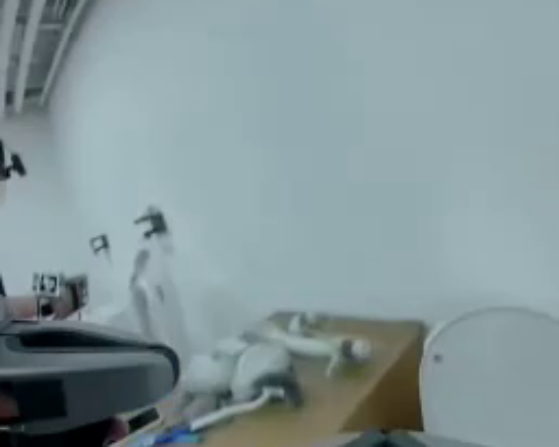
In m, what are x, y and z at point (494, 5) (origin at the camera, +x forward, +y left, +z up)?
(0.518, -0.386, 0.460)

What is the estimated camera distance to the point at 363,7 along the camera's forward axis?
2.395 ft

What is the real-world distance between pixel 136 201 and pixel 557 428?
210.4 centimetres

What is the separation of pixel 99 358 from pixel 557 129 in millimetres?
730

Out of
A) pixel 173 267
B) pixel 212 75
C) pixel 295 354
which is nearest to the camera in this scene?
pixel 295 354

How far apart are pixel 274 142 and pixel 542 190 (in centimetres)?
76.3

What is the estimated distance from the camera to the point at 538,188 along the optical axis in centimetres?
52.7

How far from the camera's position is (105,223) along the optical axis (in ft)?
8.23

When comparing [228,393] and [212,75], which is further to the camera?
[212,75]

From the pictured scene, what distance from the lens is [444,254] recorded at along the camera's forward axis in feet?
2.34

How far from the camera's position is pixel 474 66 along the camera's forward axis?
1.890 feet

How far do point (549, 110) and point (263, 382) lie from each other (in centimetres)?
82.5

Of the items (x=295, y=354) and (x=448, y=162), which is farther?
(x=295, y=354)

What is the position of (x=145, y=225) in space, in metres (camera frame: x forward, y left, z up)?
(1.838, 0.724, -0.001)

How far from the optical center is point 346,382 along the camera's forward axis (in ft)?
2.15

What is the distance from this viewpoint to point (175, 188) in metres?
1.56

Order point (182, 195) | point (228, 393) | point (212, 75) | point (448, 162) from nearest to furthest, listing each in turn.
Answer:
1. point (448, 162)
2. point (228, 393)
3. point (212, 75)
4. point (182, 195)

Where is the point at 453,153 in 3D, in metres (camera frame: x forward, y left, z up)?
(0.650, -0.366, 0.165)

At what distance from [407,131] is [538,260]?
0.42 metres

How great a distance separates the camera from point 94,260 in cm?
301.5

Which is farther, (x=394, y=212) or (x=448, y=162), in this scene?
(x=394, y=212)

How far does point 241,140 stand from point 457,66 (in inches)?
28.86

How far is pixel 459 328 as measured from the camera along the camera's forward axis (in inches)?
19.56
